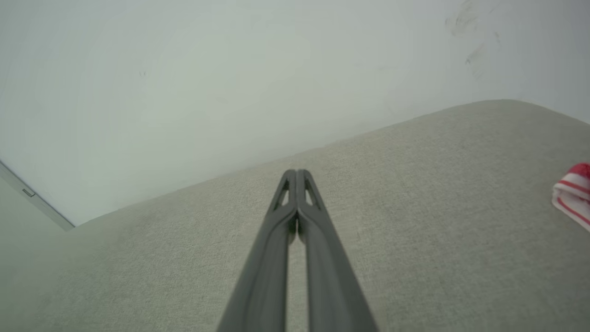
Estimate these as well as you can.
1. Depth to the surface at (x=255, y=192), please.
37.7cm from the camera.
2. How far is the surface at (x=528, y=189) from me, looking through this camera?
21.0cm, roughly.
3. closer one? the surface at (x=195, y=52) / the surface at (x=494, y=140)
The surface at (x=494, y=140) is in front.
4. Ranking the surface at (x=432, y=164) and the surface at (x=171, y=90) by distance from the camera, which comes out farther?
The surface at (x=171, y=90), by depth.
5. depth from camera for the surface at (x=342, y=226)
That's 25.0cm.
